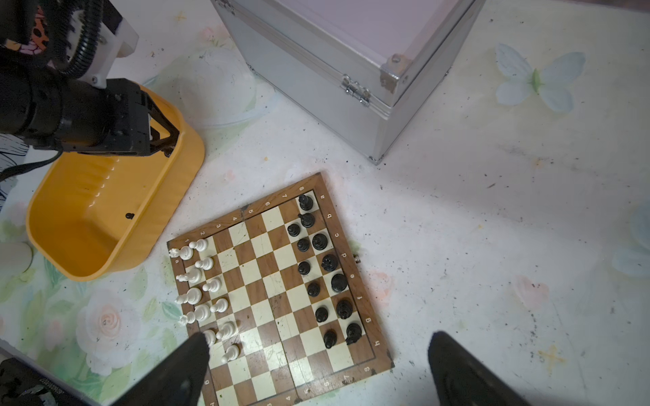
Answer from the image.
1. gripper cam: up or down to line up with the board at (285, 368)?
Down in the wrist-cam view.
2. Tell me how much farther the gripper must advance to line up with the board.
I'd say 10.8 cm.
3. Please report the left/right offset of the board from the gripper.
Something like 3.8 cm to the left.
